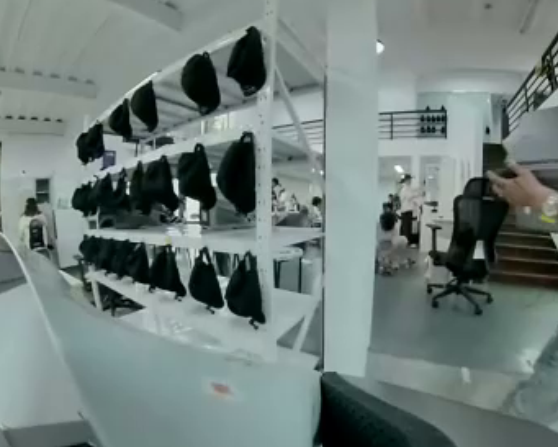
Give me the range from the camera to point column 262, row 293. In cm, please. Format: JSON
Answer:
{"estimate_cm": 86}
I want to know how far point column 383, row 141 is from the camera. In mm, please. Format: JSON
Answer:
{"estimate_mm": 5550}
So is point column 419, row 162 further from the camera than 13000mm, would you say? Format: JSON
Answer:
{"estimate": false}
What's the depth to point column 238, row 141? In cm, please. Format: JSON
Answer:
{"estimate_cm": 86}
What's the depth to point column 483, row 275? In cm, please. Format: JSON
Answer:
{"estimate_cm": 157}
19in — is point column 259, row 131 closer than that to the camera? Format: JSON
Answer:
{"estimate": false}
